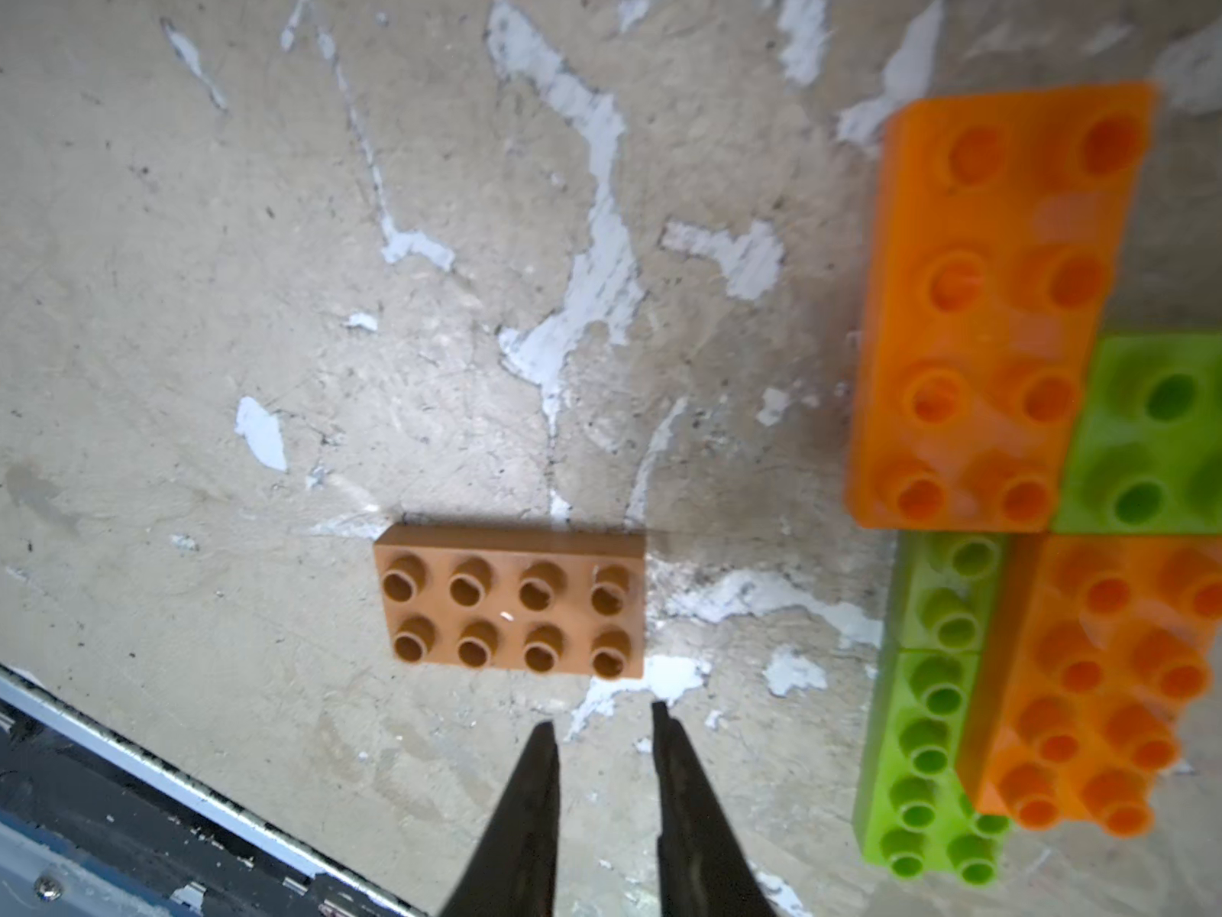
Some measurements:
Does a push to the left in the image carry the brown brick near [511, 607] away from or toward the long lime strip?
away from

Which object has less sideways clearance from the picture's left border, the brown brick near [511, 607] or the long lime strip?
the brown brick

